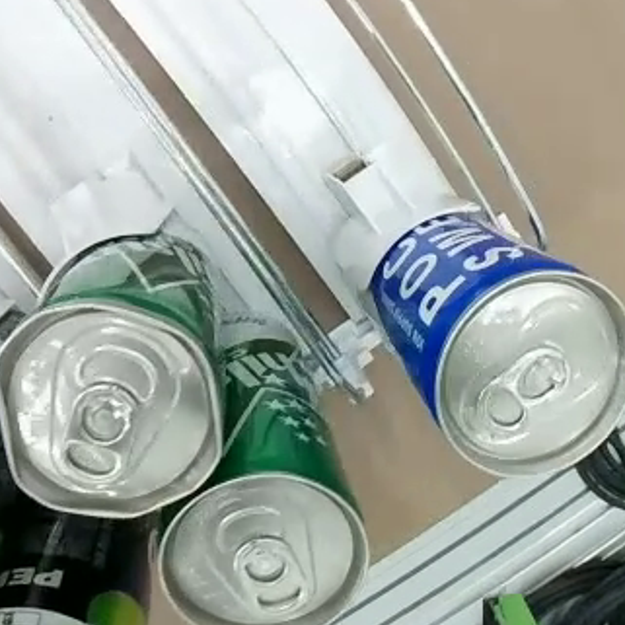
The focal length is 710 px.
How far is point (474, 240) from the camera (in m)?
0.175
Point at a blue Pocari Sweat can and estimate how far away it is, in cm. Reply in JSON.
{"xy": [513, 343], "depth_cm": 15.2}
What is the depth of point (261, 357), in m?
0.225
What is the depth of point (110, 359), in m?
0.141
